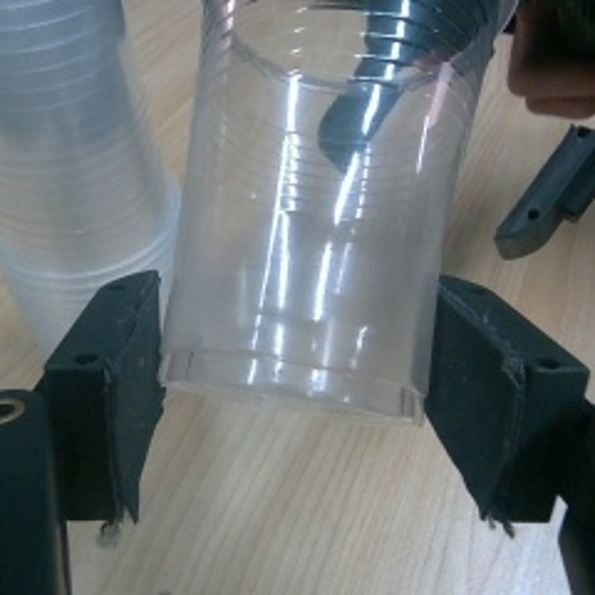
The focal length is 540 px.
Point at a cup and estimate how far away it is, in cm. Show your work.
Pixel: (340, 80)
Opposite edges: (187, 180), (446, 211)
Size in the image = √((446 − 187)² + (211 − 180)²) = 261 px
Actual size ≈ 4.2 cm
Depth = focal length × actual size / size in the image = 540 × 4.2 / 261 = 8.7 cm
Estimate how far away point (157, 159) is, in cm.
18.1
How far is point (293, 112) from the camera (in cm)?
8.0
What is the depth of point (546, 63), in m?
0.21
